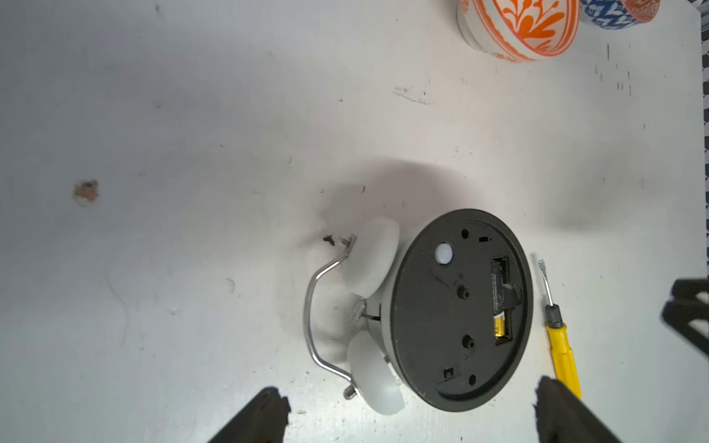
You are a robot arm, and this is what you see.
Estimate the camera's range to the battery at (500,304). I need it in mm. I'd estimate 200 millimetres.
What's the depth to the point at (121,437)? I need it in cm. Roughly 16.5 centimetres.
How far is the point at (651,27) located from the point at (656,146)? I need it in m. 0.177 metres
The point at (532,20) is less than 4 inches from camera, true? no
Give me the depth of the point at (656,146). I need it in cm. About 40.7 centimetres from the camera.
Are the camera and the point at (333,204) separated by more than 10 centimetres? yes
